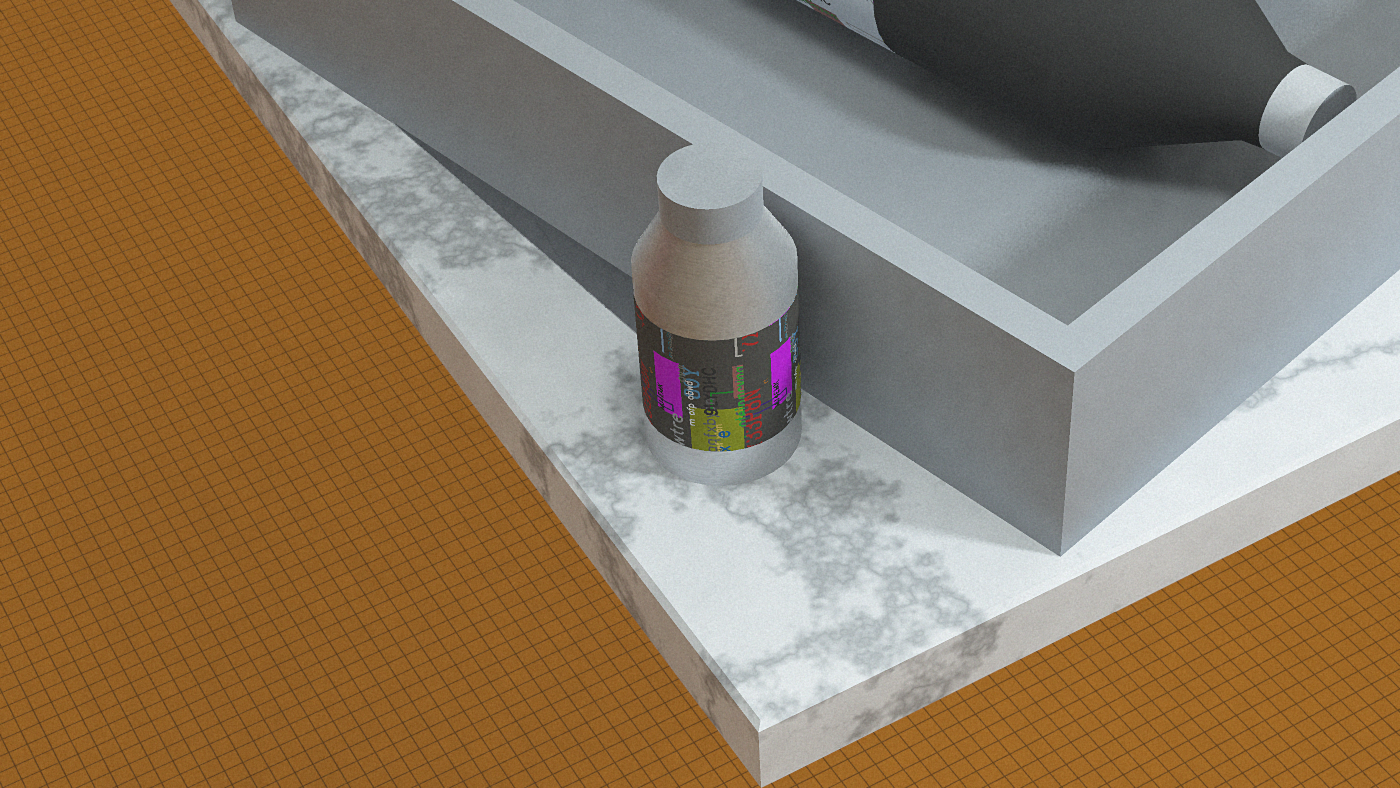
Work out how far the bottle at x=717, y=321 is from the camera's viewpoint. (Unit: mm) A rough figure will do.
roughly 733mm
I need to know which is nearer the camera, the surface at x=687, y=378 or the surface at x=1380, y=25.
the surface at x=687, y=378
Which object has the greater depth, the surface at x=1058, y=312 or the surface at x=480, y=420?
the surface at x=480, y=420
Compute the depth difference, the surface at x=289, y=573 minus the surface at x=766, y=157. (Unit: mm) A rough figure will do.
roughly 1111mm
